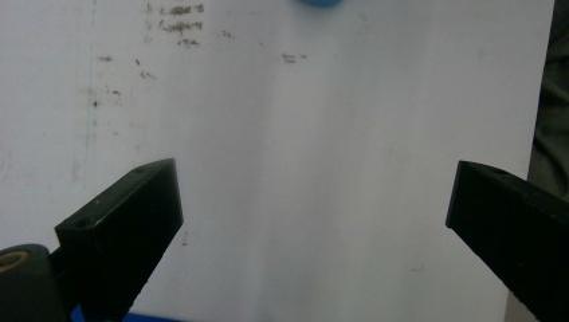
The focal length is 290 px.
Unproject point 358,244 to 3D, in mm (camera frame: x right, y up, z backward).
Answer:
(50, -56, -196)

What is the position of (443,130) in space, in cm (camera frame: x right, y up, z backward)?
(10.4, 2.0, -19.0)

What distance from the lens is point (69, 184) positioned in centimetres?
20.4

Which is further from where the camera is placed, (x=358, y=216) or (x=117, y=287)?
(x=358, y=216)

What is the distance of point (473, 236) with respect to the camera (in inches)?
3.17

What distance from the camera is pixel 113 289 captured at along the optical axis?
2.57 inches

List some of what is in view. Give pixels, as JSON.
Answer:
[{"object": "bottle", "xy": [320, 2]}]

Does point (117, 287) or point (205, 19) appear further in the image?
point (205, 19)

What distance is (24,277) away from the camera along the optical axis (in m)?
0.054

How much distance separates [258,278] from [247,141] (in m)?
0.094

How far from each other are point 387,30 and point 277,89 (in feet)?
0.265

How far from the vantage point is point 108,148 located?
0.201 meters

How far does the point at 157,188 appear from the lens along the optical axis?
0.277 ft

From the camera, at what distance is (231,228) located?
20.0 cm

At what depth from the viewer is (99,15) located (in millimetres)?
197

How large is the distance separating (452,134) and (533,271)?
0.143 meters

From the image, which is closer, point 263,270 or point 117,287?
point 117,287

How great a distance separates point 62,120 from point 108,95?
0.038m
